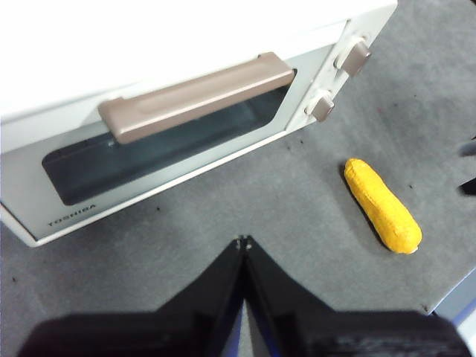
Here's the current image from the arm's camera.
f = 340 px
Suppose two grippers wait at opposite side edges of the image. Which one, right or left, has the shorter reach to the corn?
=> right
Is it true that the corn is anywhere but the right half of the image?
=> no
